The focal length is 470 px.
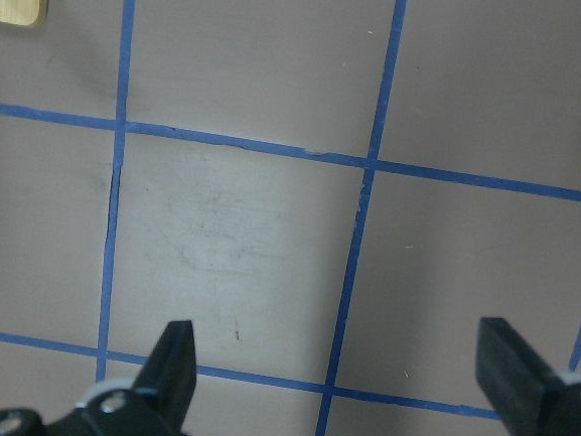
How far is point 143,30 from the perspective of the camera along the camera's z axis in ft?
1.396

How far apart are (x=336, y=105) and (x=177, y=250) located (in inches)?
8.15

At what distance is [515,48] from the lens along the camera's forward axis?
411 mm

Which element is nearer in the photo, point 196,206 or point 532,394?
point 532,394

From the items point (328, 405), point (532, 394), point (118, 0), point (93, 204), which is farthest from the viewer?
point (328, 405)

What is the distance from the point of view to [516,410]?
0.117 metres

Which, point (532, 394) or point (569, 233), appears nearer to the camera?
point (532, 394)

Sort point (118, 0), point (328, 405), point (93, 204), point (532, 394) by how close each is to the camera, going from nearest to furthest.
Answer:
point (532, 394), point (118, 0), point (93, 204), point (328, 405)

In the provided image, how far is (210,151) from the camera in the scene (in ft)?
1.457

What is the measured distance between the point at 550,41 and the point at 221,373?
1.456ft

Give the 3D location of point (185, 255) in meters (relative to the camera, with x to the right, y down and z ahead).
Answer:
(-0.103, 0.037, 0.466)

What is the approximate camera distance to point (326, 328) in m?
0.474

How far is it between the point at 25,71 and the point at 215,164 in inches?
7.63

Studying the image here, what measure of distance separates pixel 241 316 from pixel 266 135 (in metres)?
0.182

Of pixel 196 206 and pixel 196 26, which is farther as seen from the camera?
pixel 196 206

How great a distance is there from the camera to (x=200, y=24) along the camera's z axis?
422mm

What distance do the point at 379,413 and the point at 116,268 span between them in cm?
30.7

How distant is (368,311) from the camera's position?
1.534 feet

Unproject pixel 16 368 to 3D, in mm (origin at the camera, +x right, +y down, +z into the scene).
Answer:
(-289, 158, 502)

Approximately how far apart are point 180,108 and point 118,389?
36.5 cm

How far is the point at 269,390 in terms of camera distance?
19.34 inches

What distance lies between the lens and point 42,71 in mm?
438

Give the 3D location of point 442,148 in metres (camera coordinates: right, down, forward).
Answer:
(0.140, -0.064, 0.431)
